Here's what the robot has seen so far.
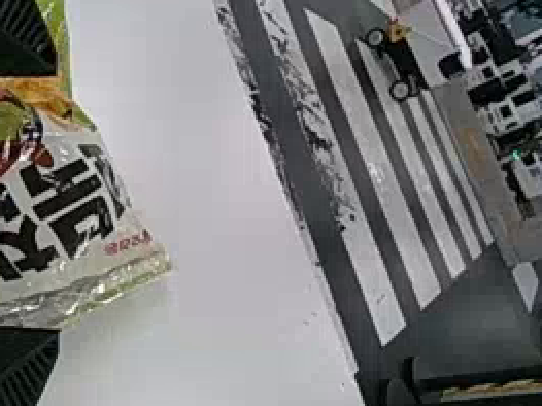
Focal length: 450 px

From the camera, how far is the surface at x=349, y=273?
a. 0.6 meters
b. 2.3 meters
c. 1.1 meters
b. 2.3 meters
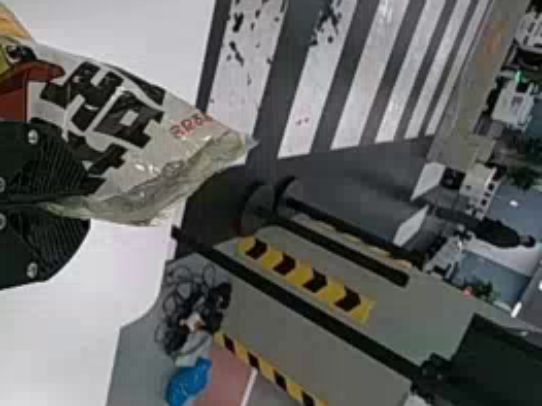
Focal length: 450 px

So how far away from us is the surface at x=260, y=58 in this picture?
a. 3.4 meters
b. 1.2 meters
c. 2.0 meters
c. 2.0 meters
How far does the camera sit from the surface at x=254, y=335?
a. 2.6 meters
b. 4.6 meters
a. 2.6 meters
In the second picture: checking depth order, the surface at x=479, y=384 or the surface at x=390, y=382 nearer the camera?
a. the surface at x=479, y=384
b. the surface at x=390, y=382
a. the surface at x=479, y=384
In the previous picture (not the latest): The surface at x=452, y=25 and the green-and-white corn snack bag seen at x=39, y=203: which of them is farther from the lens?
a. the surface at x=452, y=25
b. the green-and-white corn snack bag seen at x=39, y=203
a. the surface at x=452, y=25
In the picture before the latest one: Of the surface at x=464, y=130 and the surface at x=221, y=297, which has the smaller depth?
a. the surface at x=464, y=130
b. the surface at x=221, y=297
b. the surface at x=221, y=297
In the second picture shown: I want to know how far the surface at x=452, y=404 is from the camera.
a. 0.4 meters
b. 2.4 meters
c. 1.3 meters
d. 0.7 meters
c. 1.3 meters
